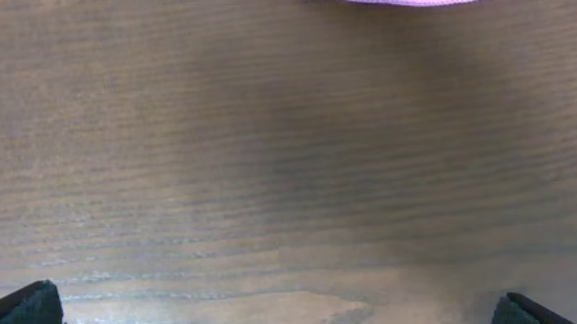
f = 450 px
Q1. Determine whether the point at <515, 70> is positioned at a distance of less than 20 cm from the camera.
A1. No.

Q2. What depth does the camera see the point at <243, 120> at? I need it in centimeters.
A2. The depth is 23.0 cm.

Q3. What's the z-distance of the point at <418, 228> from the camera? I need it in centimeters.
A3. Somewhere near 22.5 cm.

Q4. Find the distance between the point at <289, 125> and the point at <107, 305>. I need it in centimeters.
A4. Roughly 12.4 cm.

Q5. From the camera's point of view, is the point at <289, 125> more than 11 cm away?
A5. Yes.

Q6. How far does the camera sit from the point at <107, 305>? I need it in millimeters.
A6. Approximately 205 mm.

